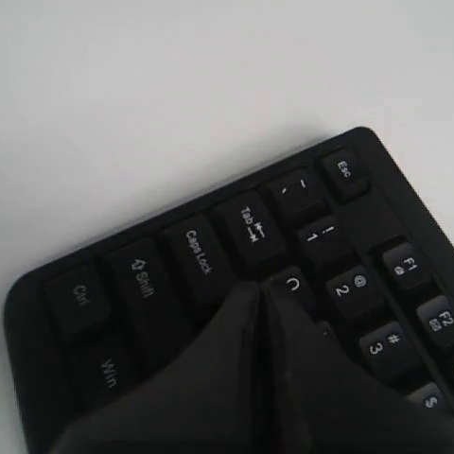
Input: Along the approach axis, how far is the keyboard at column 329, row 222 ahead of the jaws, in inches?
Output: 1.5 inches
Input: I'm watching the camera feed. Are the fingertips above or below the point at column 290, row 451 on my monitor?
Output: above
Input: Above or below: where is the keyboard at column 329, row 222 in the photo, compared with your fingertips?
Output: above
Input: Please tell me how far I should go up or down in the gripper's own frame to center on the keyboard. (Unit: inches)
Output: up 0.6 inches
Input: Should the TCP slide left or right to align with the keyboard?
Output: right
